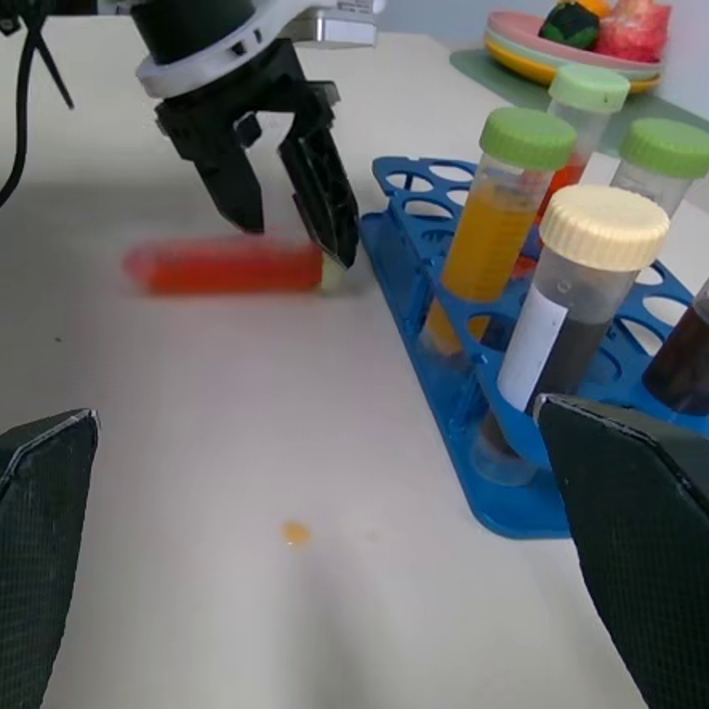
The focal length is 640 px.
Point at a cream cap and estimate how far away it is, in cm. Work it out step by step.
Location: (602, 228)
Opposite edges: (548, 209), (660, 246)
Apparent size = √((660 - 548)² + (246 - 209)²) = 118 px
Physical size ≈ 3.2 cm
Depth = focal length × physical size / apparent size = 640 × 3.2 / 118 = 17.4 cm
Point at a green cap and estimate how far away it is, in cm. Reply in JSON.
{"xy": [666, 148], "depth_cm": 24.0}
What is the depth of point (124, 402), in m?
0.27
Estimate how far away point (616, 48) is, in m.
0.68
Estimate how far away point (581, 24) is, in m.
0.67
